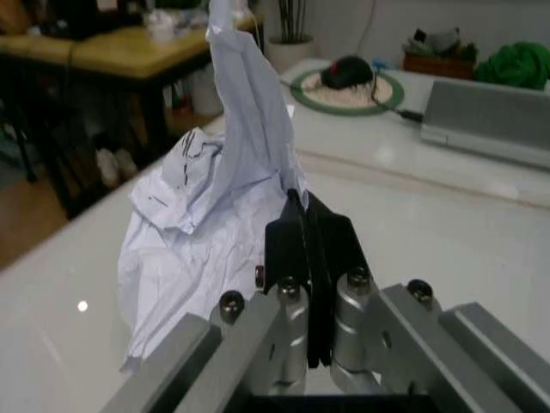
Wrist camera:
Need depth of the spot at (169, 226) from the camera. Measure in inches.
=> The depth is 7.2 inches.
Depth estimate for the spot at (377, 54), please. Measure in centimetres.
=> It's about 207.9 centimetres away.
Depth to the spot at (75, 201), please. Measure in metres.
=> Depth: 1.579 metres.
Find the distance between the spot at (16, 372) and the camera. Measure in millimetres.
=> The depth is 198 millimetres.
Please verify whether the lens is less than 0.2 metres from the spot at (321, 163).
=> No
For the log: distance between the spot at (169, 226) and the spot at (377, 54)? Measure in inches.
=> 88.9 inches or so.
